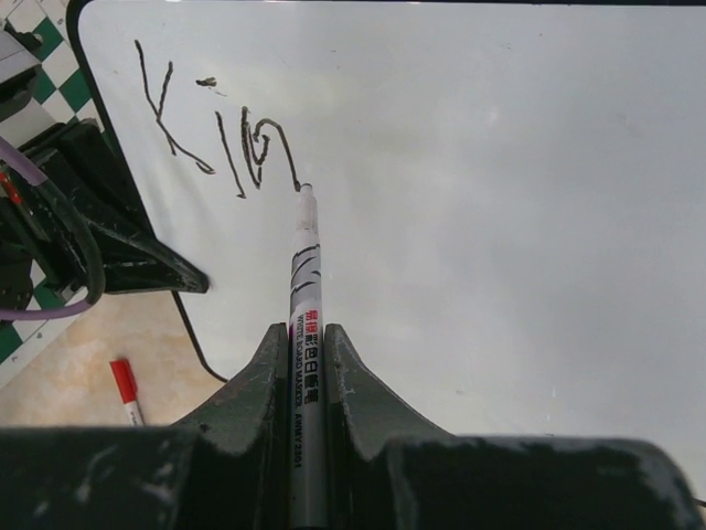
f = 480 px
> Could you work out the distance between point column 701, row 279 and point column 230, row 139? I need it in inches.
It's about 8.9 in.
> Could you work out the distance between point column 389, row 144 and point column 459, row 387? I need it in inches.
It's about 7.1 in.
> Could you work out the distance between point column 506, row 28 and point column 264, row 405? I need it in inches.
It's about 6.2 in.
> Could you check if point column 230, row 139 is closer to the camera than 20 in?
Yes
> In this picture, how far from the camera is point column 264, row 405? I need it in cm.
About 8.2 cm.
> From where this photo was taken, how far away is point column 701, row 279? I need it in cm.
Maybe 22.1 cm.
